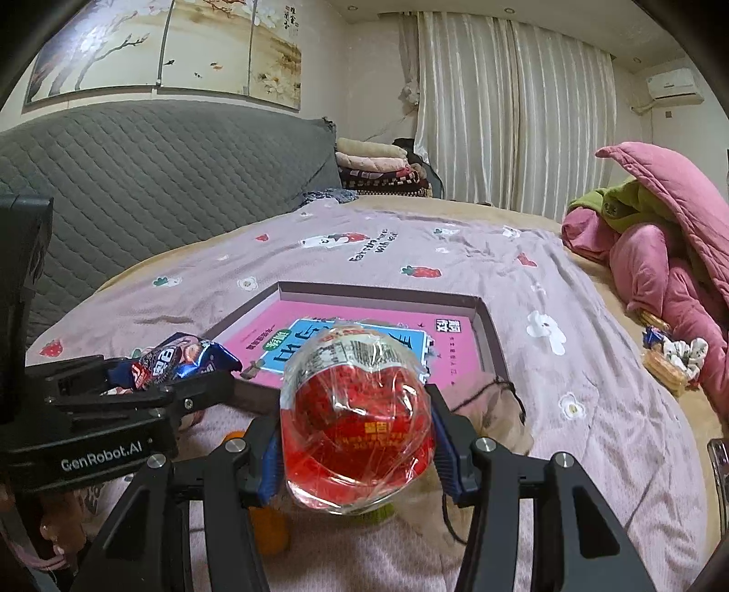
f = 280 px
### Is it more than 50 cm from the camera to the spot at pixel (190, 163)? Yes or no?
Yes

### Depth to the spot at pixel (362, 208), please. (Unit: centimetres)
~108.2 cm

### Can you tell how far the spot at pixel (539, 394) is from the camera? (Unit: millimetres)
~225 mm

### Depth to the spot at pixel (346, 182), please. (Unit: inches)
~74.4 in

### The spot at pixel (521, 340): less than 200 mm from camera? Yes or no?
No

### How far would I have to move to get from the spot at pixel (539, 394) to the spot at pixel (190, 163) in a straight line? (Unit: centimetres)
~109.9 cm

